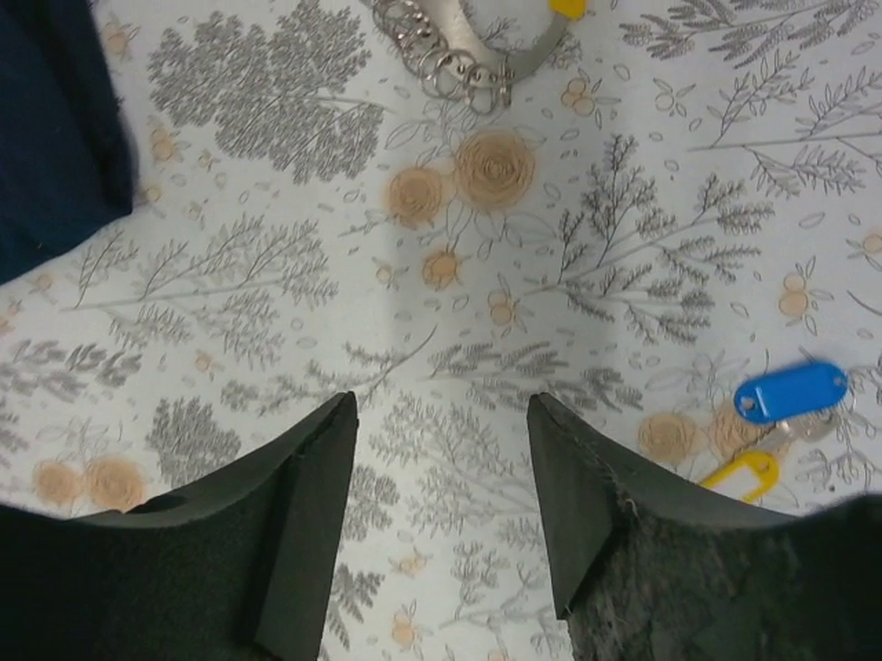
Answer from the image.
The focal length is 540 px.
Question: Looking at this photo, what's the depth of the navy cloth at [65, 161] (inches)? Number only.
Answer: 10.3

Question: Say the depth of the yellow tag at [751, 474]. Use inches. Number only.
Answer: 10.5

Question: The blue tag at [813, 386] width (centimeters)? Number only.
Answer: 2.2

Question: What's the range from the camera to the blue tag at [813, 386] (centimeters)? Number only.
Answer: 25.0

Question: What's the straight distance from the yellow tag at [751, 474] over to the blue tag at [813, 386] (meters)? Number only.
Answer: 0.052

